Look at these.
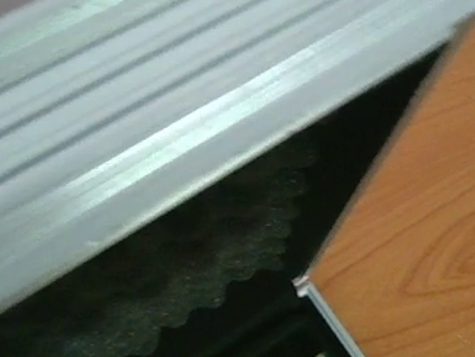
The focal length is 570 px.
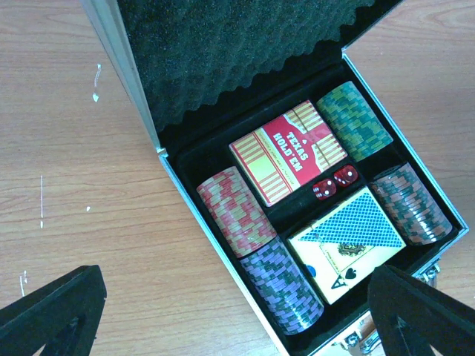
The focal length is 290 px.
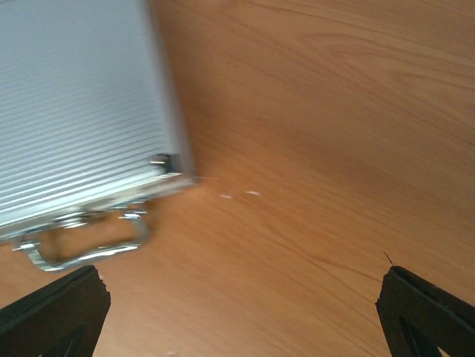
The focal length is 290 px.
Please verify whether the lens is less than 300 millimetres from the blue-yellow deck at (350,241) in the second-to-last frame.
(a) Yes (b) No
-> a
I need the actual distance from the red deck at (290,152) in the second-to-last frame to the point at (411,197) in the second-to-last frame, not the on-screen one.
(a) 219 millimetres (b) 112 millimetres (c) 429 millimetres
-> b
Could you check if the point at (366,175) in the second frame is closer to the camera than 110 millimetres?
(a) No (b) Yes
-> a
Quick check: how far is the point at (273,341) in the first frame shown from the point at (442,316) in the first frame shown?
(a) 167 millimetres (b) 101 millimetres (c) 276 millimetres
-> b
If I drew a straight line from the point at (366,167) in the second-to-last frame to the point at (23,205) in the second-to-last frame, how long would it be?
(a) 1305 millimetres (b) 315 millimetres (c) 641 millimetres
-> b
